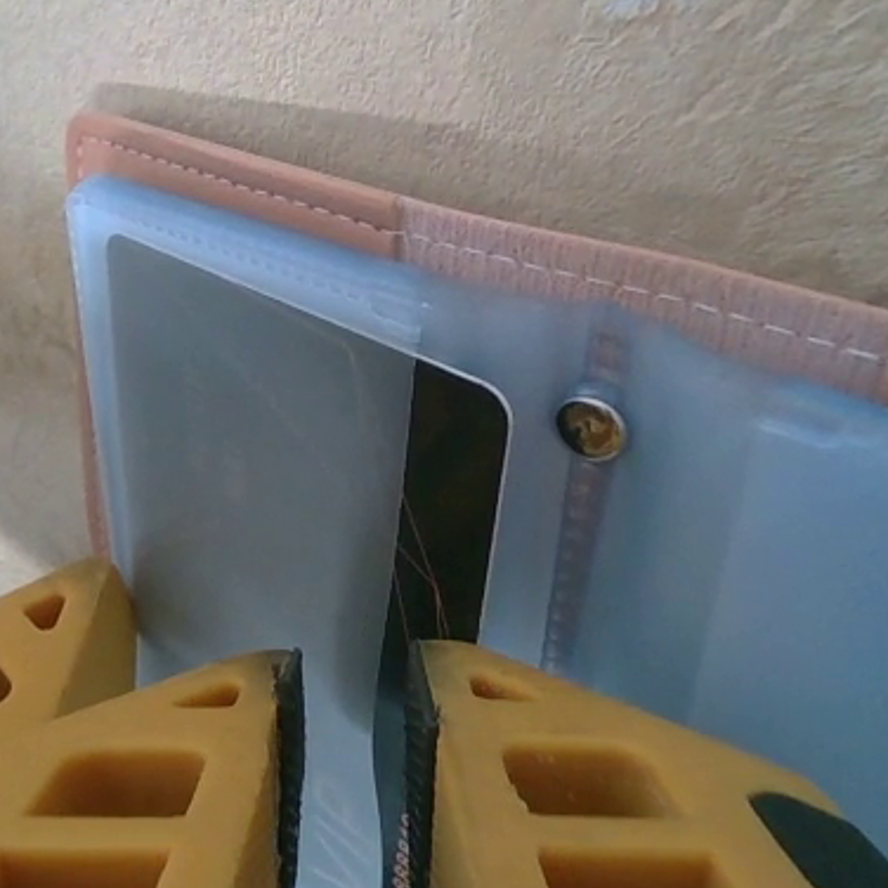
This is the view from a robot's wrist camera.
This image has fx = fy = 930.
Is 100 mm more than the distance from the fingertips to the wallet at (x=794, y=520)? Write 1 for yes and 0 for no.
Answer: 1
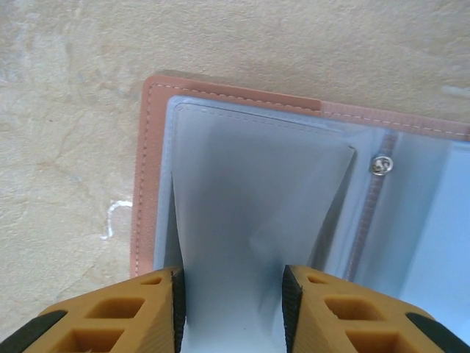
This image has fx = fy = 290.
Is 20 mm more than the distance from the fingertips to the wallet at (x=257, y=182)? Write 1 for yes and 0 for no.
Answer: 0
